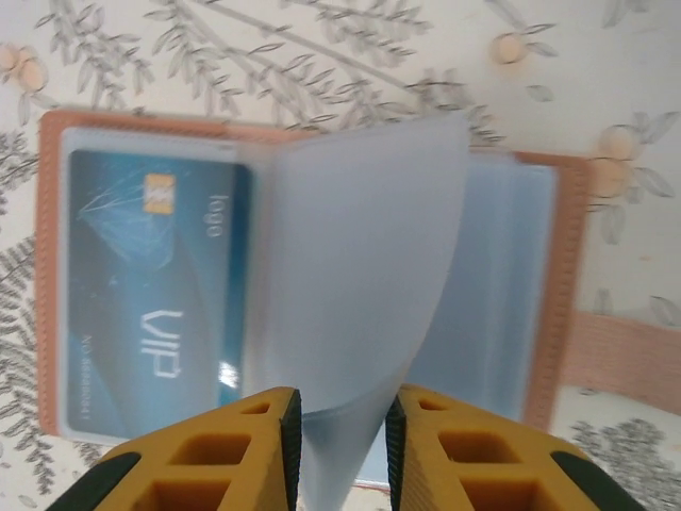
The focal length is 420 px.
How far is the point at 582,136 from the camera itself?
0.113m

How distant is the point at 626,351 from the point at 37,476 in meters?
0.195

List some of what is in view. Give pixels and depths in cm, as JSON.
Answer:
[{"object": "open card holder", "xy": [48, 267], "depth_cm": 13.4}, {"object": "blue VIP card", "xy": [148, 289], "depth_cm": 12.7}]

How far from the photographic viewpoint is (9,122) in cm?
13.2

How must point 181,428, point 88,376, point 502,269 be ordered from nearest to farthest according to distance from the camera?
point 181,428 < point 502,269 < point 88,376

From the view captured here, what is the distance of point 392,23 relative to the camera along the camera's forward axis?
11.5cm

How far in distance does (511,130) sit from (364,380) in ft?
0.261

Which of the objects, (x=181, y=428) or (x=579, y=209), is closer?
(x=181, y=428)

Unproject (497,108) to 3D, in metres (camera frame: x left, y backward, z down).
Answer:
(-0.043, -0.114, -0.040)

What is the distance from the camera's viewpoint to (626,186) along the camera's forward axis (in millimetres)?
113

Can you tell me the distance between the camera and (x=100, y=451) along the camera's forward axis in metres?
0.142

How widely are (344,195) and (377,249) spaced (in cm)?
1.7

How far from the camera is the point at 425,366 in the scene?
12.0 cm

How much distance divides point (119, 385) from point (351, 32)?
127mm

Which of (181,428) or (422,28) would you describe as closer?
(181,428)

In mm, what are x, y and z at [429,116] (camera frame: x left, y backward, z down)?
(-24, -116, -38)

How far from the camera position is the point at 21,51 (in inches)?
5.05

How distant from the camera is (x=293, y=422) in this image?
3.22 inches
